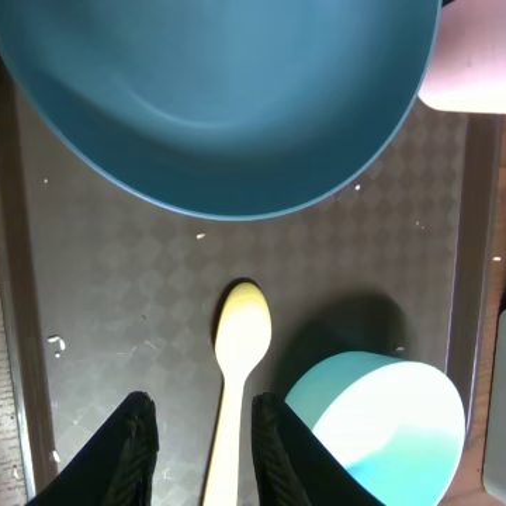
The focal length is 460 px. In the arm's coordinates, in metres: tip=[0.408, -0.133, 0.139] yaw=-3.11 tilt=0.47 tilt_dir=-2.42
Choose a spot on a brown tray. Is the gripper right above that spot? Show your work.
Brown tray: pixel (118, 269)
Where the gripper would land: (91, 277)
Gap right in the image ≈ 0.013 m
Gap up in the image ≈ 0.004 m
Image right, in the arm's axes = (cos(yaw), sin(yaw)) = (cos(-3.11), sin(-3.11)) = (-1.000, -0.032)
Image up, in the arm's axes = (-sin(yaw), cos(yaw)) = (0.032, -1.000)
Move = gap right * image right + gap up * image up = 0.013 * (-1.000, -0.032) + 0.004 * (0.032, -1.000) = (-0.013, -0.004) m
Goal = tip + move = (0.408, -0.133) + (-0.013, -0.004) = (0.395, -0.137) m
Distance to move = sqrt((-0.013)^2 + (-0.004)^2) = 0.014 m
Lined up (within 0.02 m)? 0.014 < 0.02, so yes
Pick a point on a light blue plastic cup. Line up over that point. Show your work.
Light blue plastic cup: pixel (378, 405)
Where the gripper would land: (91, 277)
Gap right in the image ≈ 0.186 m
Gap up in the image ≈ -0.100 m
Image right, in the arm's axes = (cos(yaw), sin(yaw)) = (cos(-3.11), sin(-3.11)) = (-1.000, -0.032)
Image up, in the arm's axes = (-sin(yaw), cos(yaw)) = (0.032, -1.000)
Move = gap right * image right + gap up * image up = 0.186 * (-1.000, -0.032) + (-0.100) * (0.032, -1.000) = (-0.189, 0.094) m
Goal = tip + move = (0.408, -0.133) + (-0.189, 0.094) = (0.219, -0.039) m
Distance to move = sqrt((-0.189)^2 + 0.094^2) = 0.211 m
Lined up before moving (within 0.02 m)? 0.211 >= 0.02, so no
